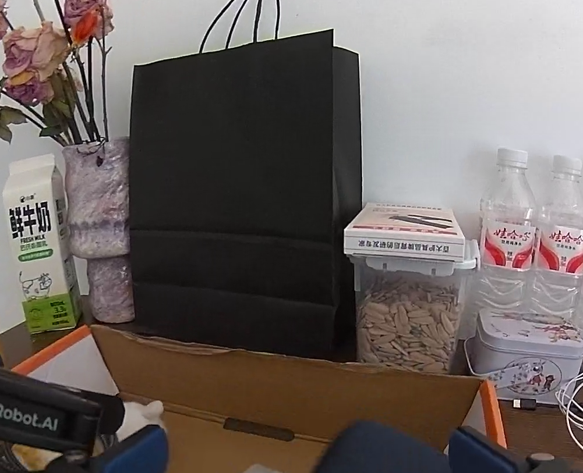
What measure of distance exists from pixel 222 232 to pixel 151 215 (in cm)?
9.7

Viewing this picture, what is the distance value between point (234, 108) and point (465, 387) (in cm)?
32.9

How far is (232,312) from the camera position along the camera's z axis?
0.456m

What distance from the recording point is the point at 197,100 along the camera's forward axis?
1.441ft

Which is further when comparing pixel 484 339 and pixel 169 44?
pixel 169 44

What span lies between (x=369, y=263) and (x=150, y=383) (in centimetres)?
21.4

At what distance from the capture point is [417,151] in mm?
464

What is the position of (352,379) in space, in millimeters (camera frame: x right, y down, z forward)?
(41, 95, 277)

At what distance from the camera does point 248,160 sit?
1.387 feet

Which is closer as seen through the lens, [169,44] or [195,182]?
[195,182]

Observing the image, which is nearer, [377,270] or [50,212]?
[377,270]

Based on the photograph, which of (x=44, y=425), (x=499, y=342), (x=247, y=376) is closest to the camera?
(x=44, y=425)

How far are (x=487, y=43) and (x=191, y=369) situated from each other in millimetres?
446

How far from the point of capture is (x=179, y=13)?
1.751 feet

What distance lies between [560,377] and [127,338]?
383mm

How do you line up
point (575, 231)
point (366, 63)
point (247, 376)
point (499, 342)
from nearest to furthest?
point (247, 376)
point (499, 342)
point (575, 231)
point (366, 63)

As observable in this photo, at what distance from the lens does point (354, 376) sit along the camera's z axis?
0.906 feet

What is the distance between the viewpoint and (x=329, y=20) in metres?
0.472

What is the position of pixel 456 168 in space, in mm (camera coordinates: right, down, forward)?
(178, -81, 451)

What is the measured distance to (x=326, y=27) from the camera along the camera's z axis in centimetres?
47.5

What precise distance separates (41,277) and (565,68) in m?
0.675

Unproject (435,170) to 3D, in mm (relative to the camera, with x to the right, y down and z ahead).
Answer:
(157, -77, 460)

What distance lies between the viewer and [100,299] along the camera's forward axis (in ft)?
1.754
